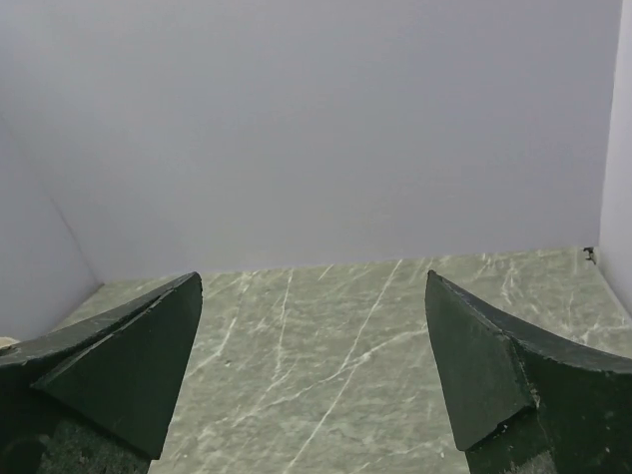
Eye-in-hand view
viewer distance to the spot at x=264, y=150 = 0.775 m
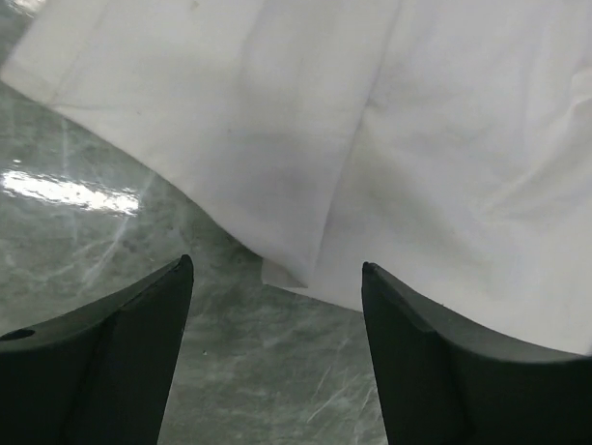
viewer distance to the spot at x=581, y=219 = 0.283 m
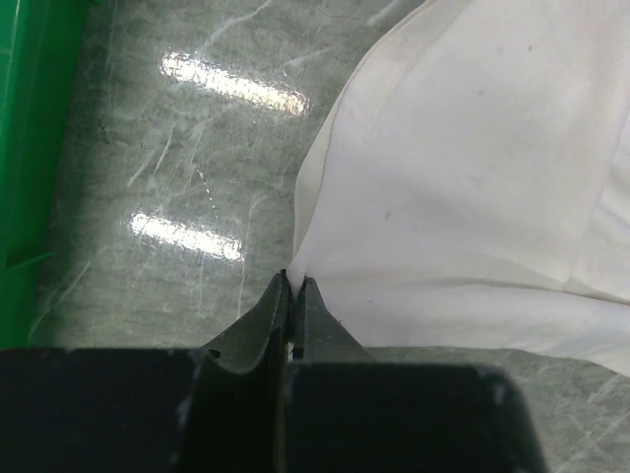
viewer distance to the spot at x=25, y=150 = 0.158 m
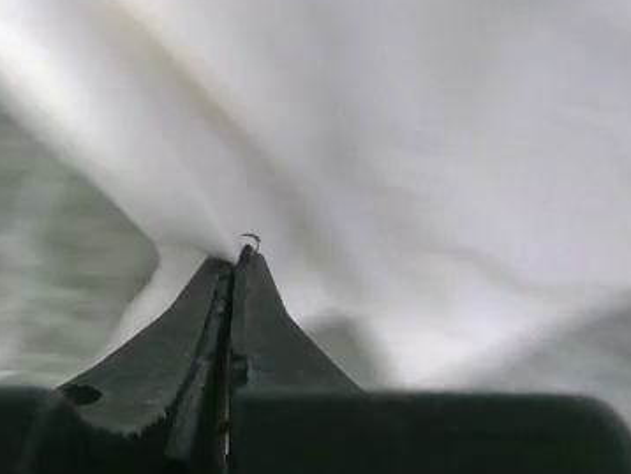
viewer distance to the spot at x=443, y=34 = 0.170 m
